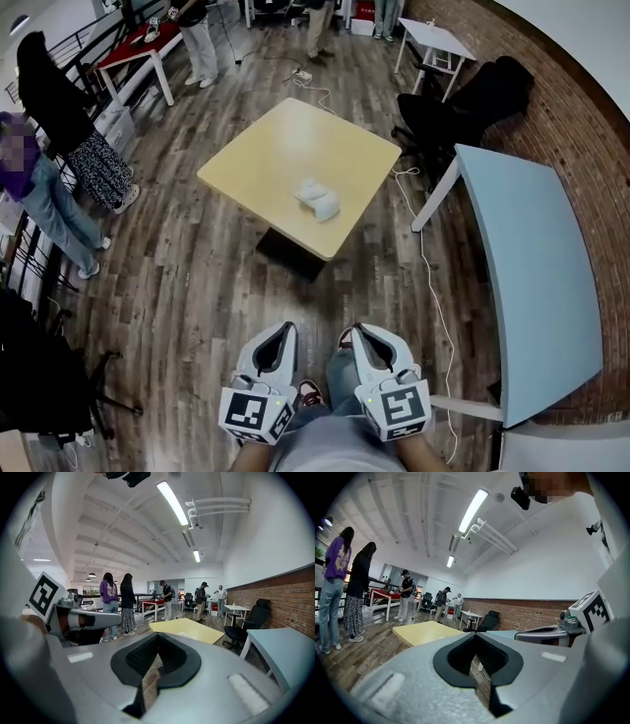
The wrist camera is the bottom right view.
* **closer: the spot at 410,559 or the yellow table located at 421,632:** the yellow table located at 421,632
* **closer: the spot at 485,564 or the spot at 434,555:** the spot at 485,564
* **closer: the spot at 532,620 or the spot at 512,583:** the spot at 532,620
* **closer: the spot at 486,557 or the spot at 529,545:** the spot at 529,545
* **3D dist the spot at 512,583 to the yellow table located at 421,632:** 1.94 m
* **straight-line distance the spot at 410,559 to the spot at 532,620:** 6.59 m
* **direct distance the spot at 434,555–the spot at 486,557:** 3.41 m
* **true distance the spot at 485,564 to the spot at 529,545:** 2.04 m
